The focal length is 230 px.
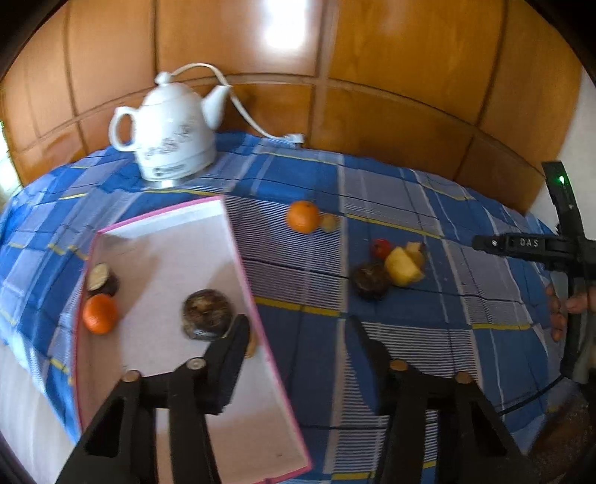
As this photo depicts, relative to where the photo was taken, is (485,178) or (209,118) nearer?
(209,118)

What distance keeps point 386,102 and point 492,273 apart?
0.393 m

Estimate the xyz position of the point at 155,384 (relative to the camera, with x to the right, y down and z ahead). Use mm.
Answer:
(-51, 45, 62)

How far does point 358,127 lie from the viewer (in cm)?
43.0

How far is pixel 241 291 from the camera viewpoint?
219 millimetres

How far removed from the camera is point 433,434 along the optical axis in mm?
137

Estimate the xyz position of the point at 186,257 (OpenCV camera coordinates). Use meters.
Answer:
(-0.126, -0.002, 0.241)

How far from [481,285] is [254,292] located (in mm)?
326

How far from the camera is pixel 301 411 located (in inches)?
6.15

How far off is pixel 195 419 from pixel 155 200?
0.355 meters

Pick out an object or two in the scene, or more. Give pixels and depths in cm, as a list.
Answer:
- pink-edged tray (238,261): 20.9 cm
- white kettle (170,138): 27.7 cm

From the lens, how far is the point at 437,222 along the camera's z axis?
0.343 meters

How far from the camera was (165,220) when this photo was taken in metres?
0.262

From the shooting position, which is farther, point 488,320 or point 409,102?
point 409,102

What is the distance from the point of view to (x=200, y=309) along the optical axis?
0.175 meters

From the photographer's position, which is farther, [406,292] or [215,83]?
[215,83]

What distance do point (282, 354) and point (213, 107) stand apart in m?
0.375

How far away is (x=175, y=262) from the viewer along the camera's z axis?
0.236m
